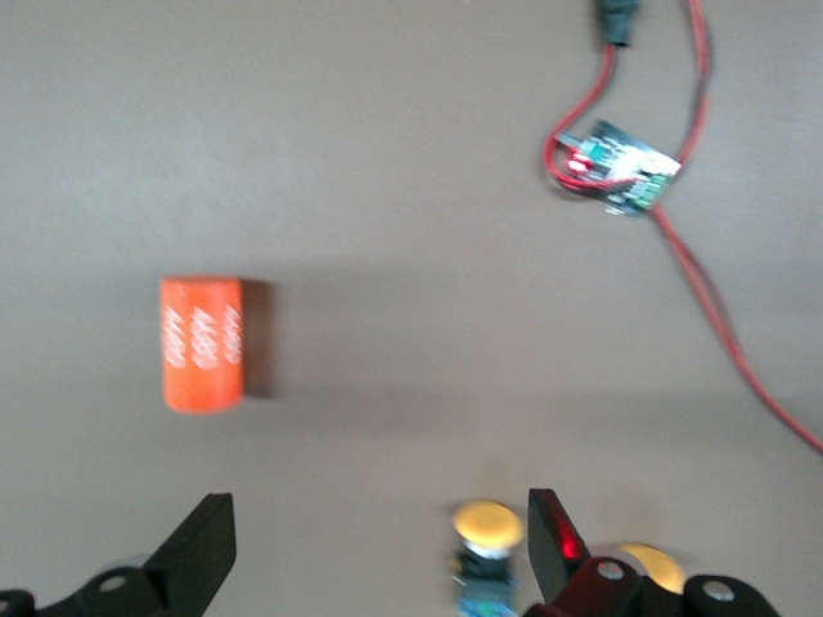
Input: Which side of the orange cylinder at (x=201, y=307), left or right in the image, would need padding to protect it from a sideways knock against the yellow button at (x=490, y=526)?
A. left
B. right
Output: B. right
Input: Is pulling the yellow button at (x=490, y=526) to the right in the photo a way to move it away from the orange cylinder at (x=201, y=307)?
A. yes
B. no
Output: A. yes
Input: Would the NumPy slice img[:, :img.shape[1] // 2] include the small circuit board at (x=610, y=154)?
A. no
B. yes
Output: A. no
